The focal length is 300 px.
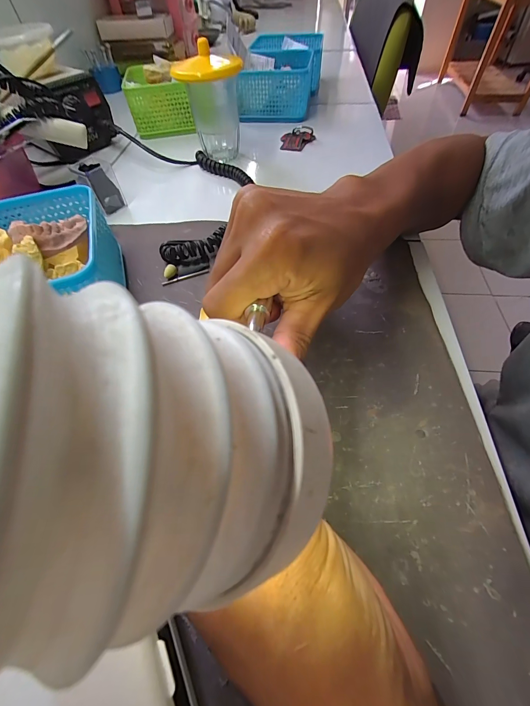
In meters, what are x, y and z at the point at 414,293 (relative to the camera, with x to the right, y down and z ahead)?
(0.128, -0.051, 0.254)

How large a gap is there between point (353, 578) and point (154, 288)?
0.848 feet

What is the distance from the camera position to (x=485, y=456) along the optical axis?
174 millimetres

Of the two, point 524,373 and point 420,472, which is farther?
point 524,373

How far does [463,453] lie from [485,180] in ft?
0.83

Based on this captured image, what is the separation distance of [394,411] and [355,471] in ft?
0.16

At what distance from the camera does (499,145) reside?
0.876ft

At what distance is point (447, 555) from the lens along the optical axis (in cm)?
14.8

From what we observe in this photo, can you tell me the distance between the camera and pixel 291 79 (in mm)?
444

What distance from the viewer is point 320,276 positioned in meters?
0.15

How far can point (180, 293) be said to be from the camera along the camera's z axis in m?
0.27

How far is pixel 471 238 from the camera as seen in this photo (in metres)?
0.30

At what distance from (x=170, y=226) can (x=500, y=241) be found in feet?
1.10

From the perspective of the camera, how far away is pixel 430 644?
13.0 centimetres

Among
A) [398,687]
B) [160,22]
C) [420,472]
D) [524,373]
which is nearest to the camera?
[398,687]

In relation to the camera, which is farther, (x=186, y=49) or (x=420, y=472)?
(x=186, y=49)

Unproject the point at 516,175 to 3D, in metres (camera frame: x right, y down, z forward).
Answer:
(0.215, -0.152, 0.253)

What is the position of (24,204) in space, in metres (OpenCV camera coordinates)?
(-0.208, -0.129, 0.256)

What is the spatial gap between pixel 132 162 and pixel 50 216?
231 millimetres

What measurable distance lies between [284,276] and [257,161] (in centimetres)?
35.2

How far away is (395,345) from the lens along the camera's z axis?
0.22 m

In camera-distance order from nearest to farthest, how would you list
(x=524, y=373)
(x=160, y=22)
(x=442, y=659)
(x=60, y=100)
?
(x=442, y=659)
(x=524, y=373)
(x=60, y=100)
(x=160, y=22)

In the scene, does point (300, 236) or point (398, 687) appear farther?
point (300, 236)
